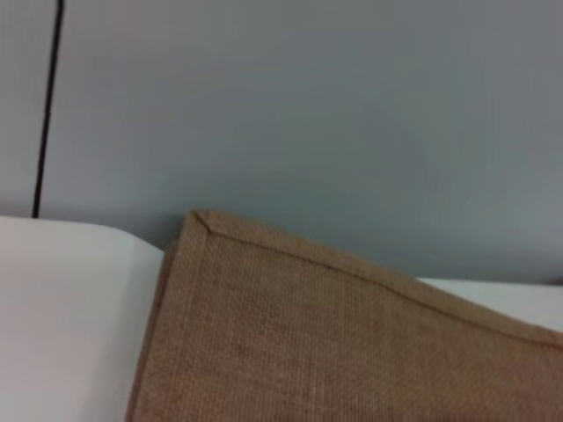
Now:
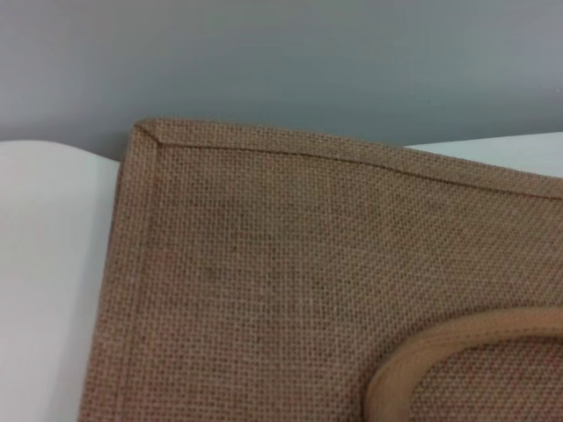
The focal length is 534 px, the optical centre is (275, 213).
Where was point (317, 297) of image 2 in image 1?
[327, 389]
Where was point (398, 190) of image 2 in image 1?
[398, 310]
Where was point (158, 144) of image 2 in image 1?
[208, 232]
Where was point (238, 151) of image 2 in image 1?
[272, 250]
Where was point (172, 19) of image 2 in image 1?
[245, 138]
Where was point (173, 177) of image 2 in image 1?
[217, 261]
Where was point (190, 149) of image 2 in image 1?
[233, 241]
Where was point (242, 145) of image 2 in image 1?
[275, 245]
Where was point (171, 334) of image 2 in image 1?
[204, 398]
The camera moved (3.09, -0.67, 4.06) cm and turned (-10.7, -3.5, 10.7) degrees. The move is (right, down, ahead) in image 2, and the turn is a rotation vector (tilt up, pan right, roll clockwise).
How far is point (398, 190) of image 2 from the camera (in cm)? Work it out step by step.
Same point in image 1: (398, 310)
Lens distortion: small
With the camera's turn undone = (398, 310) rotated by (10.7, 3.5, -10.7) degrees = (438, 183)
Parallax in x = 438 - 398 = 40 px
Pixels from centre = 438 - 275 = 163 px
Depth = (focal length * move right - pixels from centre * move ahead) / parallax = (534 * 3.09 - 163 * 4.06) / 40 = (1650.06 - 661.78) / 40 = 988.28 / 40 = 24.7 cm
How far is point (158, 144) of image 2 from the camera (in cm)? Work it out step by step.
Same point in image 1: (208, 232)
Lens distortion: small
With the camera's turn undone = (208, 232) rotated by (10.7, 3.5, -10.7) degrees = (236, 142)
Parallax in x = 236 - 158 = 78 px
Pixels from centre = 236 - 275 = -39 px
Depth = (focal length * move right - pixels from centre * move ahead) / parallax = (534 * 3.09 - (-39) * 4.06) / 78 = (1650.06 - (-158.34)) / 78 = 1808.4 / 78 = 23.2 cm
